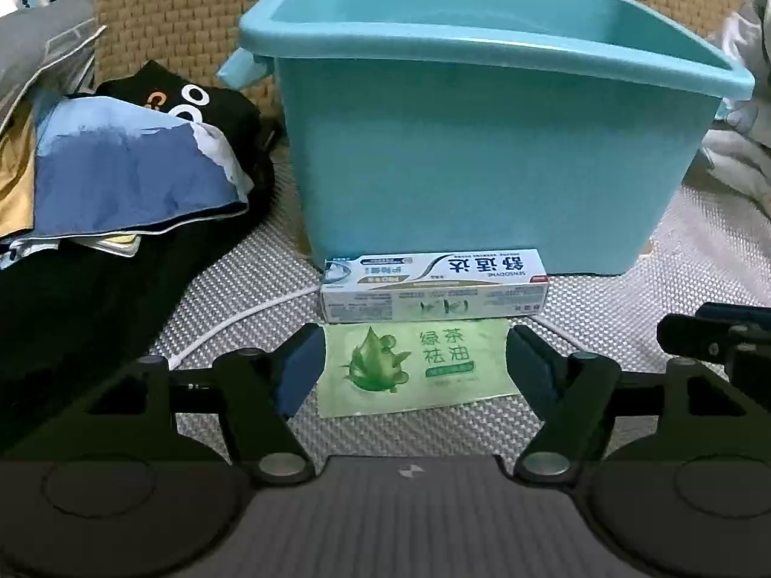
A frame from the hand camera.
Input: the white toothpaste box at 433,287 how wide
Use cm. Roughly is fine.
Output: Looks like 4cm.
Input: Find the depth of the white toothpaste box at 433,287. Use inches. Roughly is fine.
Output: The camera is 9in from the white toothpaste box at 433,287.
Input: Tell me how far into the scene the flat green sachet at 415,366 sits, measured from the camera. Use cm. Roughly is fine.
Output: Maybe 22cm.
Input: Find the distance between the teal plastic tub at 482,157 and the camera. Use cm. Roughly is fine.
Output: That's 21cm.
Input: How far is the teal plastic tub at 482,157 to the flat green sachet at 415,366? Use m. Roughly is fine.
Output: I'd say 0.11m.
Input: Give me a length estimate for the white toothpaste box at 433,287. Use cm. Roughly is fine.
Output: I make the white toothpaste box at 433,287 about 12cm.
